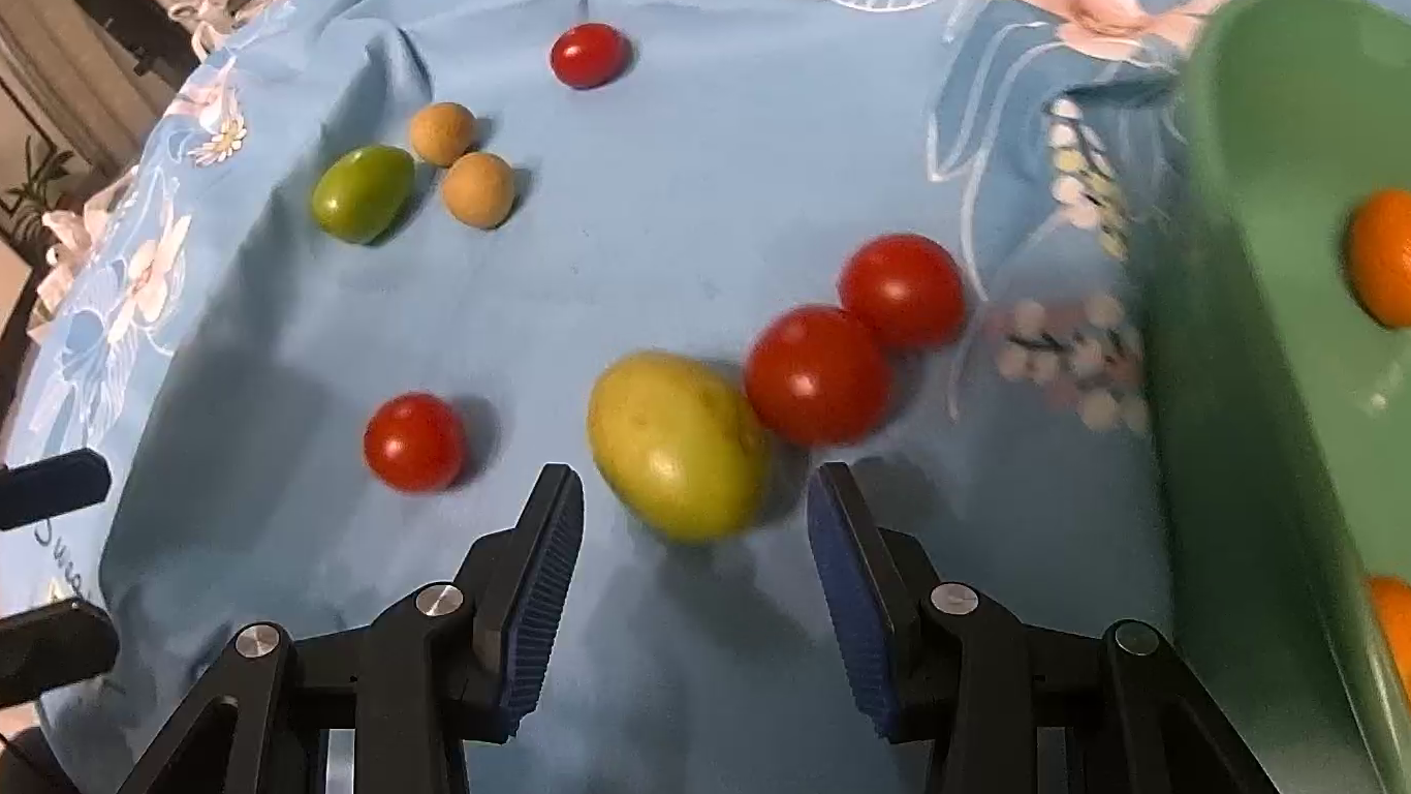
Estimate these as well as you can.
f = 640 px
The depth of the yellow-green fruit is 11.7 cm.
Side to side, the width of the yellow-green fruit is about 3.3 cm.
